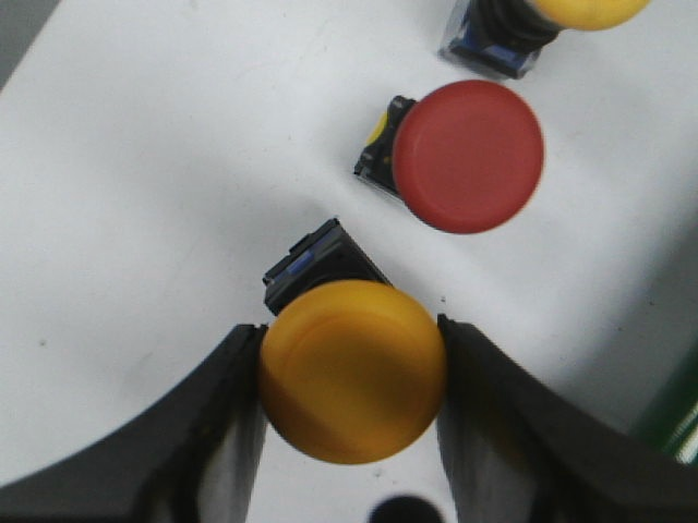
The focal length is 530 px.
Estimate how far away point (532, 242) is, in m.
0.21
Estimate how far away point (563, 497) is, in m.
0.07
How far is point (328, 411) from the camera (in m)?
0.11
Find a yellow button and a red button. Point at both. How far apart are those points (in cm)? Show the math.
Yellow button: at (351, 377), depth ~ 10.9 cm
Red button: at (467, 154), depth ~ 13.0 cm
Difference in the image plane ~ 5.6 cm
Depth difference = 13.0 - 10.9 = 2.1 cm
Distance = sqrt(difference in the image plane**2 + depth difference**2) = sqrt(5.6**2 + 2.1**2) = 6.0 cm
